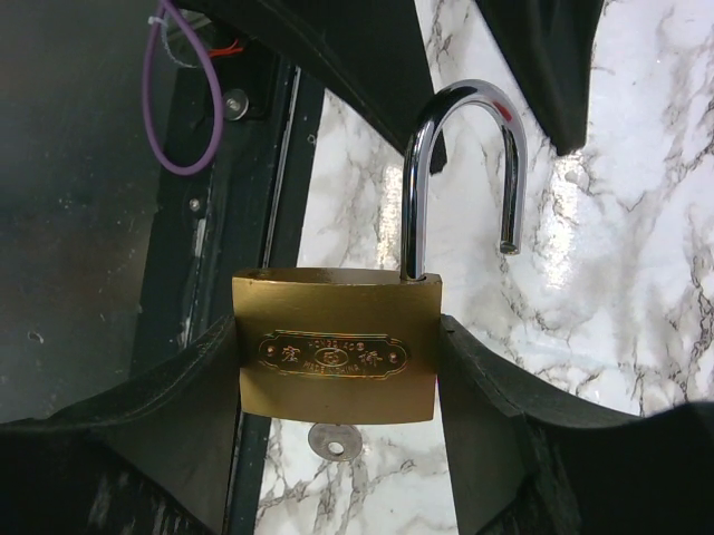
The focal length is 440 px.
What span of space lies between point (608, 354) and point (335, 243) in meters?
0.224

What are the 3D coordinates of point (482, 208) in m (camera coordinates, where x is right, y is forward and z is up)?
(0.095, 0.339, 0.047)

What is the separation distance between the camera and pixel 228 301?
403 millimetres

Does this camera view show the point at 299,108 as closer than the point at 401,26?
No

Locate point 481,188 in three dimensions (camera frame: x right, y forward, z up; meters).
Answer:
(0.095, 0.341, 0.063)

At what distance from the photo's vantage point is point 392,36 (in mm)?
142

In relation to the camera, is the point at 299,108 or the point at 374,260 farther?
the point at 299,108

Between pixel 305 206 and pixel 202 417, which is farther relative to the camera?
pixel 305 206

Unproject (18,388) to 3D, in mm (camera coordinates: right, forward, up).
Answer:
(-375, 475, -130)

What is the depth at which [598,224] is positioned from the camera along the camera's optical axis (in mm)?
314

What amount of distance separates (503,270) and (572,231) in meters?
0.056

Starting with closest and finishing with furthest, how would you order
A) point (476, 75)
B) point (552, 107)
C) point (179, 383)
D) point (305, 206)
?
point (179, 383), point (552, 107), point (476, 75), point (305, 206)

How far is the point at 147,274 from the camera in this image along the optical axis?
431 mm

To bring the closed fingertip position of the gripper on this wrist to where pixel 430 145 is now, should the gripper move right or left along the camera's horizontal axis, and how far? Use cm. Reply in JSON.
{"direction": "right", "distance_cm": 2.7}

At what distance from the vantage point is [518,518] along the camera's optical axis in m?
0.073

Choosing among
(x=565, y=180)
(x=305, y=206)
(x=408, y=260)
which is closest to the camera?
(x=408, y=260)

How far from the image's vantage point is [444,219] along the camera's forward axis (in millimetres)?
348

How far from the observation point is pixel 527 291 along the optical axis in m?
0.326

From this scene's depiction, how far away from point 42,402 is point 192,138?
325mm

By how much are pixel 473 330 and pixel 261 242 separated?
201 mm

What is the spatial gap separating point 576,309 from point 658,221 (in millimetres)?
82

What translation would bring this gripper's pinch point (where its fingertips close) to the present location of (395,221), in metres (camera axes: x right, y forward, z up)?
(0.035, 0.211, 0.060)

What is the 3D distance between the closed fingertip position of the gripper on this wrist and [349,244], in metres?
0.226

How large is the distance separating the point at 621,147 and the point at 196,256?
366mm

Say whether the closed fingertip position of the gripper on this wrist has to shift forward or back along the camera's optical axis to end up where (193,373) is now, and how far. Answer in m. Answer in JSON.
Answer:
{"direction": "back", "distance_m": 0.052}

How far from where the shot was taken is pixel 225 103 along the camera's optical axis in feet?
1.345

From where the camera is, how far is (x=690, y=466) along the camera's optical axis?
3.8cm
